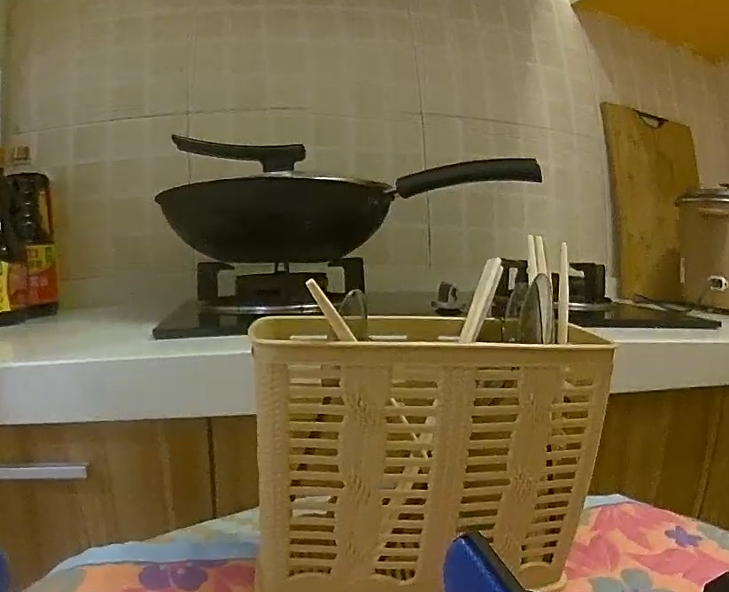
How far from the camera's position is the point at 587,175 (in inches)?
45.58

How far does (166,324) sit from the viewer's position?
1.711 feet

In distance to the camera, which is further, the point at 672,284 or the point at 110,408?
the point at 672,284

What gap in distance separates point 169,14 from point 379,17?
0.412m

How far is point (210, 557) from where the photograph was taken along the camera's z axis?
0.292 meters

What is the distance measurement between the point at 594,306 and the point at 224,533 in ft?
2.031

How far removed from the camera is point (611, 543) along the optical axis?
1.061 feet

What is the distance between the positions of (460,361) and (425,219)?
2.782ft

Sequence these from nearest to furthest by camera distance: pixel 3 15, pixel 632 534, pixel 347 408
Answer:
1. pixel 347 408
2. pixel 632 534
3. pixel 3 15

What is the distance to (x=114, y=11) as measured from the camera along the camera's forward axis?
35.14 inches

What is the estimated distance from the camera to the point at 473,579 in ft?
0.317

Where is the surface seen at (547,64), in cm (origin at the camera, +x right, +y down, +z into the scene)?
(44.0, -53.1, 112.2)

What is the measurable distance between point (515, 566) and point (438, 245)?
0.847 m

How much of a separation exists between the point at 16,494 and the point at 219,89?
810 mm

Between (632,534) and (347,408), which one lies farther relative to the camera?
(632,534)

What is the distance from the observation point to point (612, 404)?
0.507m

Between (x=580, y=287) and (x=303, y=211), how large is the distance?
0.427m

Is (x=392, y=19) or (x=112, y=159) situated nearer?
(x=112, y=159)

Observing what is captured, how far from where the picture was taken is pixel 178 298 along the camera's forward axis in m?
0.957

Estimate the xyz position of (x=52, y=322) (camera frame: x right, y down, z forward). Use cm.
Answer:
(-43.2, 2.6, 67.3)

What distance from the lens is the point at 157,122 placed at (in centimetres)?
92.9

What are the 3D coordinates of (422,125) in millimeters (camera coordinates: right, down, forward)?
(126, -340, 1055)

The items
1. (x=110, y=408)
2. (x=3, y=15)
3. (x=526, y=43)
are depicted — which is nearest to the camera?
(x=110, y=408)
